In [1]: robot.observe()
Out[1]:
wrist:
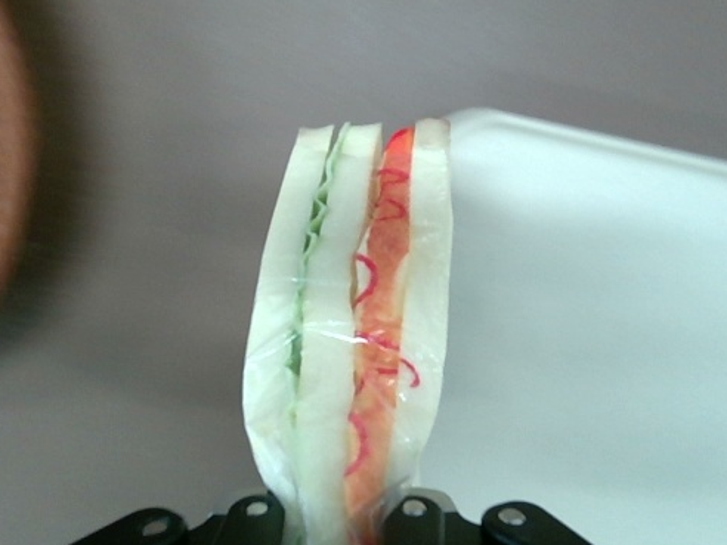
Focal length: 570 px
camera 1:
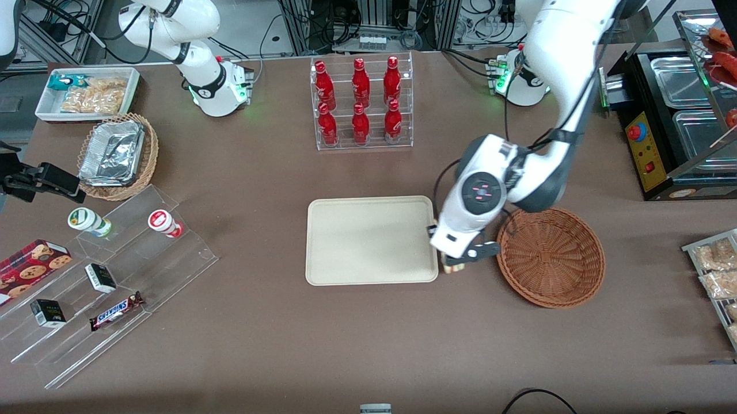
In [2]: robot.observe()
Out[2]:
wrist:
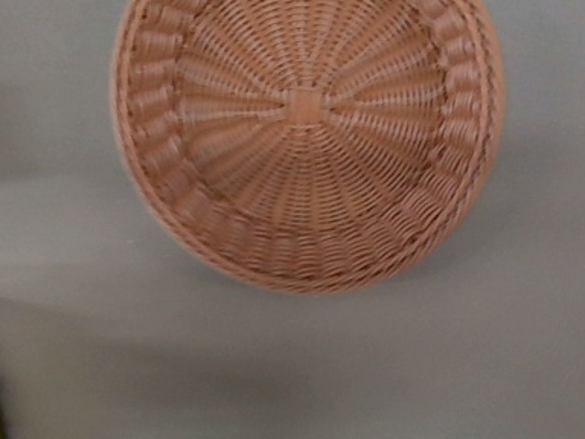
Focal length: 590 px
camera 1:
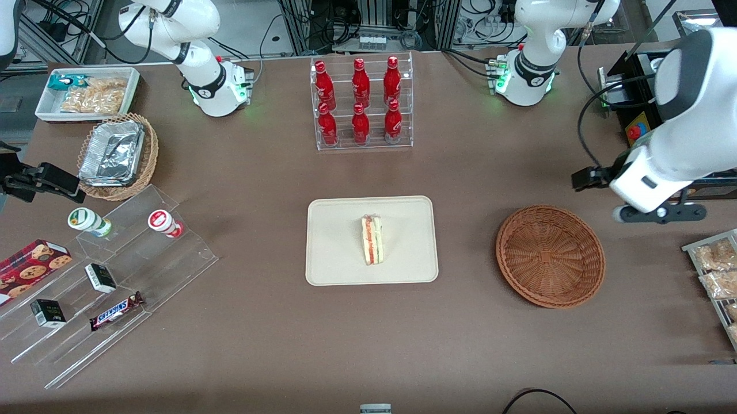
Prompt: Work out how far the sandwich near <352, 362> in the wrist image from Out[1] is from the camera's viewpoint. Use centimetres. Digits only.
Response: 12.5

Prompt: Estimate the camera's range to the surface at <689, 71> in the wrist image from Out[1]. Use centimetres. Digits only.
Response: 25.2

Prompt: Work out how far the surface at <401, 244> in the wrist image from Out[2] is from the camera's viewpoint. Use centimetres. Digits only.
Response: 47.7

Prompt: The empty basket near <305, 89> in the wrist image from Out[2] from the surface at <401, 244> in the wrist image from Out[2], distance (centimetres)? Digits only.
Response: 14.6

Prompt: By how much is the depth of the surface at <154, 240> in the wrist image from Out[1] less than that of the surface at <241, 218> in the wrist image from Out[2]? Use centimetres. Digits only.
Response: 22.3

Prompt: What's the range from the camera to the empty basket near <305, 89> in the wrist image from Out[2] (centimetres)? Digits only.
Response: 48.0

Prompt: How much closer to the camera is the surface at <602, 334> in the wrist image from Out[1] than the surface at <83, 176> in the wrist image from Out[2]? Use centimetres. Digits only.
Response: 25.1

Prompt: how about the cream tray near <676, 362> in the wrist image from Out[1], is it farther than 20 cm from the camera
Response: Yes.

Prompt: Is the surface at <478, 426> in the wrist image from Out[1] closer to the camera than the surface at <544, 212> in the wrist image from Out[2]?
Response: Yes.

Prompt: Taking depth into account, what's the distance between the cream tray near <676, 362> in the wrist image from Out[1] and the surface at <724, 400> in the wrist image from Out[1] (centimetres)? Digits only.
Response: 3.5

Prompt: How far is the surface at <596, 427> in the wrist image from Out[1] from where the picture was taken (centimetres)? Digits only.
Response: 30.2

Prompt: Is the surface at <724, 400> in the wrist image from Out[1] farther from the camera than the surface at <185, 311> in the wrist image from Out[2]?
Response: No.

